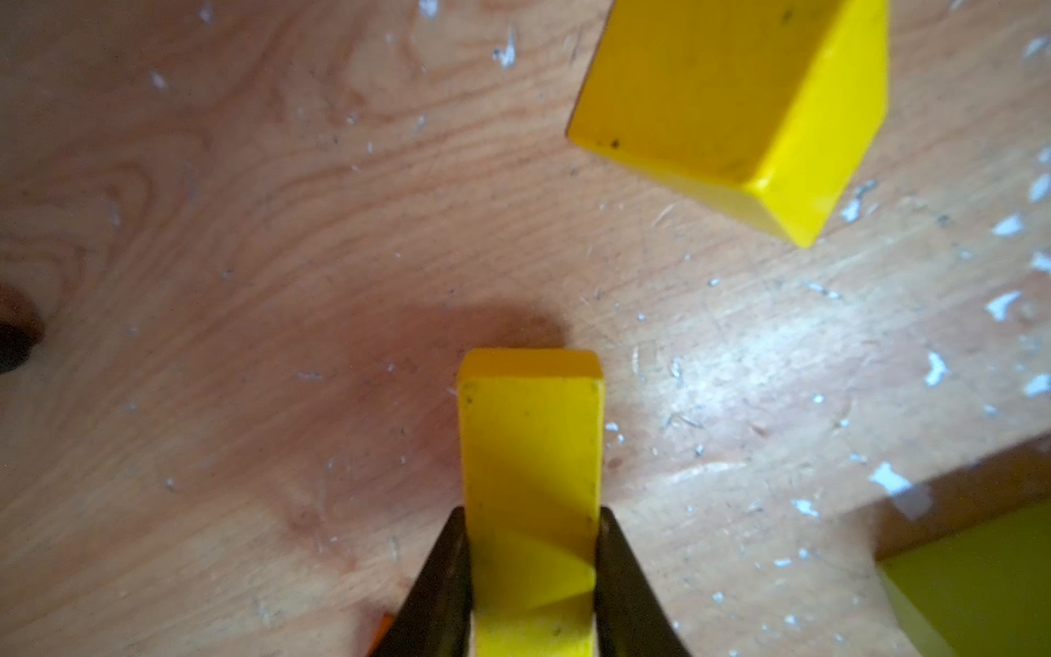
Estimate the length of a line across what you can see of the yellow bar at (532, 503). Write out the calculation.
Actual size ≈ 2.8 cm
Opposite edges: (465, 503), (598, 503)
Size in the image = 598 - 465 = 133 px
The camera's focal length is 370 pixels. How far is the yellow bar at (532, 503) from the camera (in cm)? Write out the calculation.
Distance = focal length * actual size / size in the image = 370 * 2.8 / 133 = 7.8 cm
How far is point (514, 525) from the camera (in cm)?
8.0
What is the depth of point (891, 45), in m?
0.072
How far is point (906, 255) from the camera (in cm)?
8.2
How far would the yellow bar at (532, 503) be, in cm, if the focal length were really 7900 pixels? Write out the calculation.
Distance = focal length * actual size / size in the image = 7900 * 2.8 / 133 = 166.3 cm
